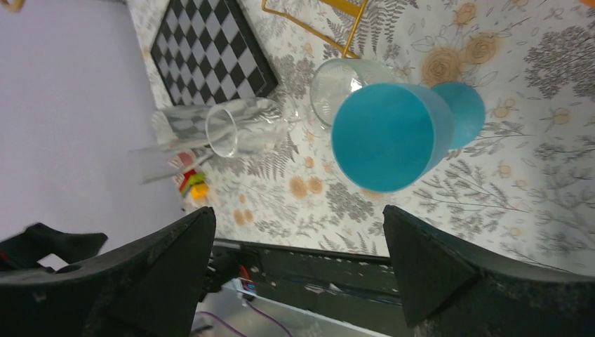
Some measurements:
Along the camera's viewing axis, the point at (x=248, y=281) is 71.5 cm out.
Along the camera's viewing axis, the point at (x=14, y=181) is 68.6 cm out.
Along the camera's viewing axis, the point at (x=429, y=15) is 32.9 cm out.
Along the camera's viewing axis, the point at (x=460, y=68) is 32.2 cm out.
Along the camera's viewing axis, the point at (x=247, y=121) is 32.6 cm out.
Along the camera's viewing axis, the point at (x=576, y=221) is 28.8 cm out.
